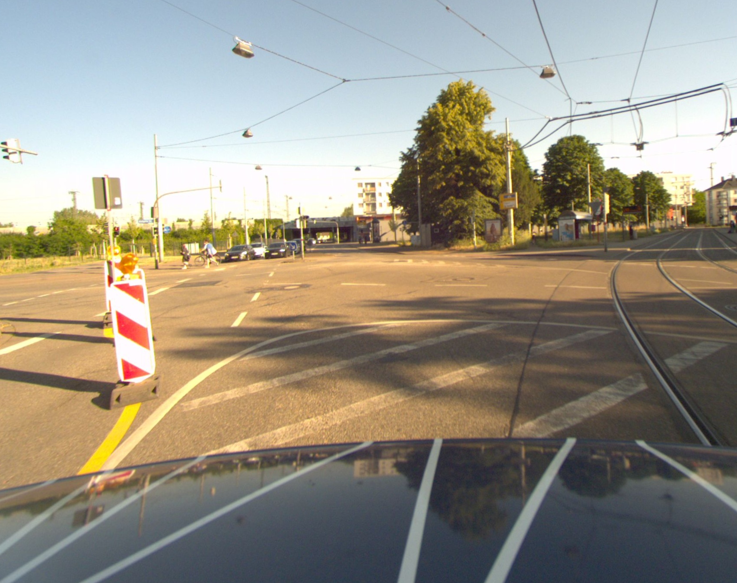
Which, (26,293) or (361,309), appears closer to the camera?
(361,309)

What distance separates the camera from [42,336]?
937cm

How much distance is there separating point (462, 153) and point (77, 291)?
3193 cm

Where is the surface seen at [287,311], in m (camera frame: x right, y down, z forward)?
(-1.77, 0.41, 9.77)

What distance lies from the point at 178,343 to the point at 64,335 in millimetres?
3087

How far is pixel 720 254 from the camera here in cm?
1655

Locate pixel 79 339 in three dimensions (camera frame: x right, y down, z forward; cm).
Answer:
(-531, 82, 877)

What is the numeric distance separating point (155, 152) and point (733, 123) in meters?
38.6

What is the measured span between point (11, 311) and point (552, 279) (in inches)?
632

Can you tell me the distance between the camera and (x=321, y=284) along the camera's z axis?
13.7 metres

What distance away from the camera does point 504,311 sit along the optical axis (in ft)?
25.1

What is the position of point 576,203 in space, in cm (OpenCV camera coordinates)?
(2622, -1077, 4473)

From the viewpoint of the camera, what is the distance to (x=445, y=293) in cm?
1020

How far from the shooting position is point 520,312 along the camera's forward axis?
7461 mm

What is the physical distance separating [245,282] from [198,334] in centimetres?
790

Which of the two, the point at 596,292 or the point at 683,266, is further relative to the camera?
the point at 683,266

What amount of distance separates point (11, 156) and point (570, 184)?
49521mm

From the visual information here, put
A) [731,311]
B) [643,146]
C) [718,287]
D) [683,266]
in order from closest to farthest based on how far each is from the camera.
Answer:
[731,311]
[718,287]
[683,266]
[643,146]

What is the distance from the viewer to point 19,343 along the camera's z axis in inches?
347

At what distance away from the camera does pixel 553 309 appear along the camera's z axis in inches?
293

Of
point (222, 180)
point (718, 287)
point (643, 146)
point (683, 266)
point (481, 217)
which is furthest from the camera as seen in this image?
point (481, 217)

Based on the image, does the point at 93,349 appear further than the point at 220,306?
No

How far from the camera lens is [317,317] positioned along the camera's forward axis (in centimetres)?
870
